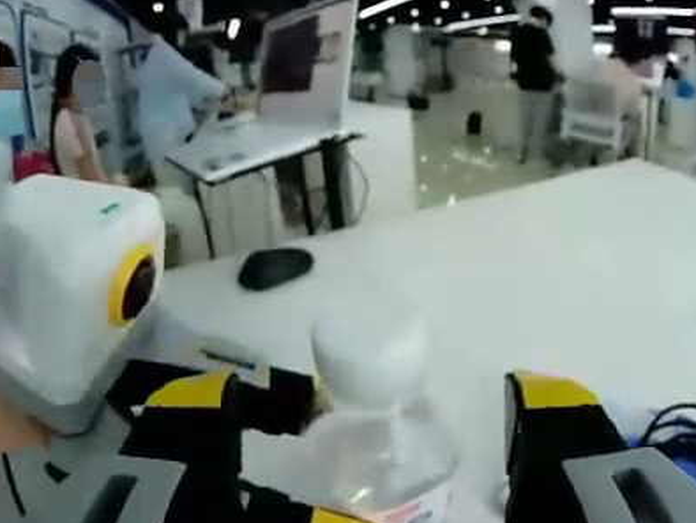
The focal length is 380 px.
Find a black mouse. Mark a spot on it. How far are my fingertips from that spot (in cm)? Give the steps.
Where the fingertips would meet: pixel (400, 367), depth ~ 12.8 cm
Black mouse: pixel (278, 265), depth ~ 45.6 cm
Ahead = object depth - fingertip depth = 45.6 - 12.8 = 32.8 cm
Right of the fingertips ~ -12.5 cm
Down from the fingertips ~ 0.8 cm
Total distance = sqrt(ahead**2 + right**2 + down**2) = sqrt(32.8**2 + (-12.5)**2 + 0.8**2) = 35.1 cm
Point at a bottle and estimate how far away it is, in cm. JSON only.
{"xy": [384, 454], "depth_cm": 10.1}
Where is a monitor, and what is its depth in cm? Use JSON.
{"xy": [310, 43], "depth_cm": 65.0}
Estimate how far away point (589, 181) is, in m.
0.730
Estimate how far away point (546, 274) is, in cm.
41.5
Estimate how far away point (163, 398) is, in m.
0.083
